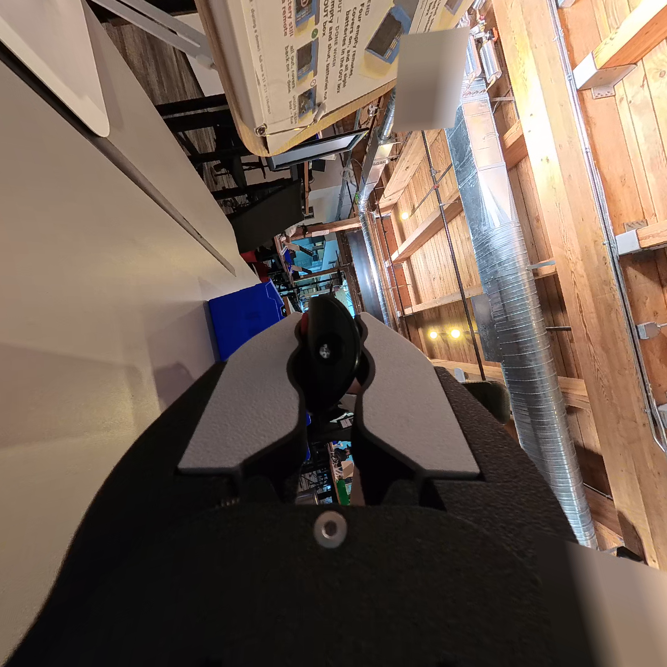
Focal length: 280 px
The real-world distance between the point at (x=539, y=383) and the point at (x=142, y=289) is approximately 2.93 metres.
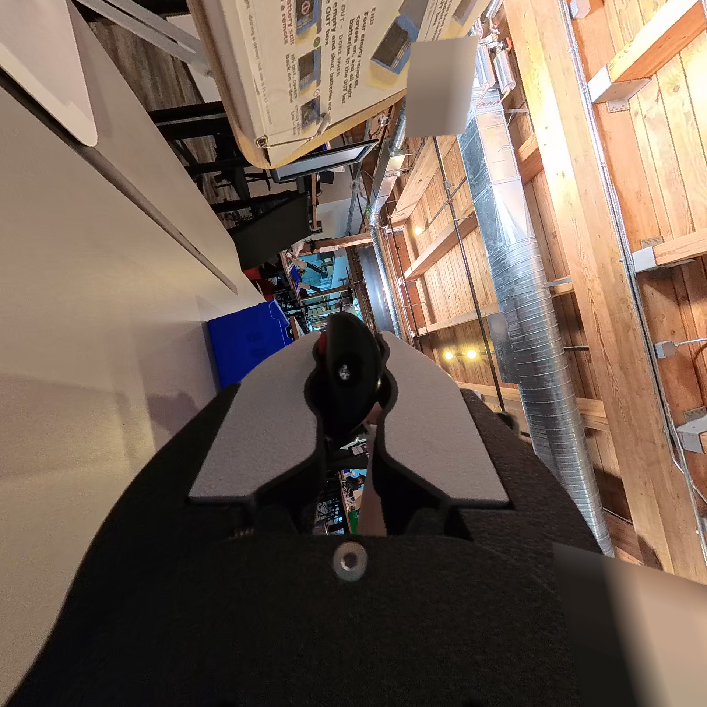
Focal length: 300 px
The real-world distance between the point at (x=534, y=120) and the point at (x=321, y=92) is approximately 2.91 metres.
